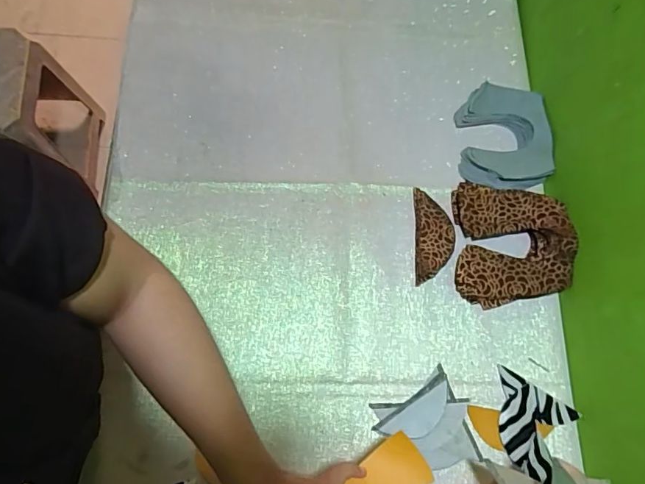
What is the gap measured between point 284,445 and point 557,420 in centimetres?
32.4

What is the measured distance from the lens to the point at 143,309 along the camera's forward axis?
33.5cm

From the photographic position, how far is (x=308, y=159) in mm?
624

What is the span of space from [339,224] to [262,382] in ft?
0.732

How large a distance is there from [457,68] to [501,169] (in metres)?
0.177

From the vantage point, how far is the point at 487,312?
1.936 ft

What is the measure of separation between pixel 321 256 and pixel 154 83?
34.3 centimetres

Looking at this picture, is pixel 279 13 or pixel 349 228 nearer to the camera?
pixel 349 228

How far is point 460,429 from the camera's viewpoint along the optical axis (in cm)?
54.1

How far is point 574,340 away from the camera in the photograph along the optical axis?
1.908 ft

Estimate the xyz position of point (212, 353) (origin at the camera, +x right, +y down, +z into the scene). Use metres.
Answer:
(-0.088, 0.089, 0.356)

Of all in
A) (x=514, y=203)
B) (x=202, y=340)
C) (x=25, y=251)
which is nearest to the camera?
(x=25, y=251)

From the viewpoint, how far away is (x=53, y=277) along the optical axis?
259mm

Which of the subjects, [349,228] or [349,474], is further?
[349,228]

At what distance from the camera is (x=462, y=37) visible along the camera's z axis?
27.95 inches

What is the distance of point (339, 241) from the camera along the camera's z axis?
1.963 ft

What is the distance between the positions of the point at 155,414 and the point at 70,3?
1.493m

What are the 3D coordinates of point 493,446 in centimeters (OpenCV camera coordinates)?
(19.9, 24.0, 54.2)

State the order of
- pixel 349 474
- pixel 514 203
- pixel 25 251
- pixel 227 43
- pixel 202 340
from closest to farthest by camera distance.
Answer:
pixel 25 251 < pixel 202 340 < pixel 349 474 < pixel 514 203 < pixel 227 43

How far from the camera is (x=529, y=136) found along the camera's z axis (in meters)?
0.659

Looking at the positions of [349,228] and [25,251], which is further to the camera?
[349,228]

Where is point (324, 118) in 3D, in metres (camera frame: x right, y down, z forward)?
(0.003, -0.180, 0.654)

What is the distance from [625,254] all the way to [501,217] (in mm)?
142
